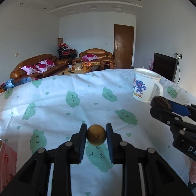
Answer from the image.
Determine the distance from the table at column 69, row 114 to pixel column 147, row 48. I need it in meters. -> About 3.304 meters, straight-line.
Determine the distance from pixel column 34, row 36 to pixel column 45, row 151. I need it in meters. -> About 3.664 meters, straight-line.
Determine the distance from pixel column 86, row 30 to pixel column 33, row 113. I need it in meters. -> About 4.379 meters, straight-line.
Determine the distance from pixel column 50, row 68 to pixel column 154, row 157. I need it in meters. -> About 2.822 meters, straight-line.
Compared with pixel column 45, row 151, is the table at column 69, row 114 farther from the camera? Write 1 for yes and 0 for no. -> 1
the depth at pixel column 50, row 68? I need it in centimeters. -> Approximately 232.0 centimeters.
